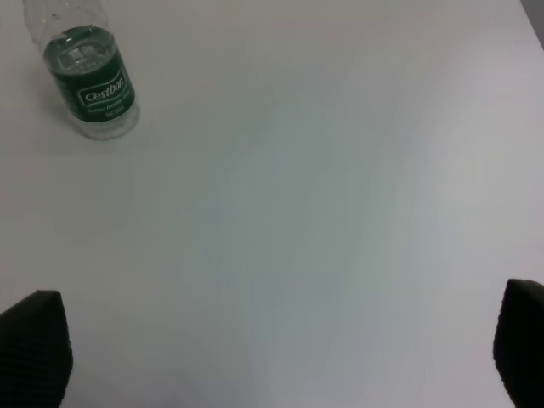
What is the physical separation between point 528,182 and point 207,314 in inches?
10.35

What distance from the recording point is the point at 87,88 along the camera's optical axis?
15.03 inches

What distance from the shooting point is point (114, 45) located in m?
0.384

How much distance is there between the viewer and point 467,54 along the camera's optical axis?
492 millimetres

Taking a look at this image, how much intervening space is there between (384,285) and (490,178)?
13.1 centimetres

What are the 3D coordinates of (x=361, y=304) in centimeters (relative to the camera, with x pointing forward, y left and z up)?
(34.2, -6.1, -6.5)

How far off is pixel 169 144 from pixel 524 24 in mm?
373

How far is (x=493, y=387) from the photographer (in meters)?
0.308

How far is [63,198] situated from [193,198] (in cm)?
10.2

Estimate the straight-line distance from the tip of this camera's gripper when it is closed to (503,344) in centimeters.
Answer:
4.9

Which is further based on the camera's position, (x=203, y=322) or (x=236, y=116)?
(x=236, y=116)

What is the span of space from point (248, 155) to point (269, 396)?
19.7 centimetres

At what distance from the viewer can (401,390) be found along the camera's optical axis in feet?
1.011

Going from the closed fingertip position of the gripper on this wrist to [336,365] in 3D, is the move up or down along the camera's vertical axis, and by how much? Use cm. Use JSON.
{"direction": "down", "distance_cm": 6.8}

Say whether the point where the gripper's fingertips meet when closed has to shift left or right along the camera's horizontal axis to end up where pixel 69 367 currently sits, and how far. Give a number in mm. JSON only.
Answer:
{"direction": "left", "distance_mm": 51}

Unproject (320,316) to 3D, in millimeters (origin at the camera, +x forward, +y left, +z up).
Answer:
(338, -33, -72)

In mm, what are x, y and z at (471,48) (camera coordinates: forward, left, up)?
(498, -194, 153)

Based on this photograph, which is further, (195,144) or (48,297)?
(195,144)

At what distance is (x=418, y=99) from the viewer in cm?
45.9

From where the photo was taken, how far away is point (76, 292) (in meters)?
0.355

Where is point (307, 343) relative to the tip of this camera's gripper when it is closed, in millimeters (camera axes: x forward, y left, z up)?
(208, -19, -56)

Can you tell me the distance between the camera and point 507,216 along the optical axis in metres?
0.380

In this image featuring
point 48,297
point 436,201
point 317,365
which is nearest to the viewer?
point 48,297

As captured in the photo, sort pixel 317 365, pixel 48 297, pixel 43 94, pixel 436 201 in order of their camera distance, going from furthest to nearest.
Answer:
pixel 43 94, pixel 436 201, pixel 317 365, pixel 48 297

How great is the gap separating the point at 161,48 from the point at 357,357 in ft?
1.176

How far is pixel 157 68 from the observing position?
49.7 cm

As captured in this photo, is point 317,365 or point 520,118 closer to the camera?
point 317,365
